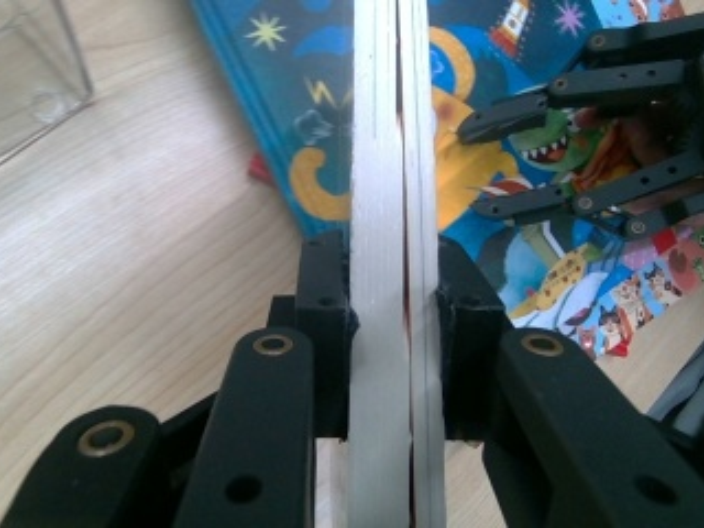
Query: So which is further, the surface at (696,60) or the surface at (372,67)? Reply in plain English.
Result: Comparing the surface at (696,60) with the surface at (372,67), the object at greater depth is the surface at (696,60).
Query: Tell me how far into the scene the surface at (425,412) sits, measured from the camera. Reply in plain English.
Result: In camera coordinates, the surface at (425,412) has a depth of 85 millimeters.
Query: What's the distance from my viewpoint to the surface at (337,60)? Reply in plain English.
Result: In camera coordinates, the surface at (337,60) has a depth of 224 millimeters.
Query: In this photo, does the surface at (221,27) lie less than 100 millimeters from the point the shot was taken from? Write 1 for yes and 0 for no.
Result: 0
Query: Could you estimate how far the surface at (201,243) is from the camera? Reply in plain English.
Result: Seen from the camera, the surface at (201,243) lies at a depth of 224 millimeters.
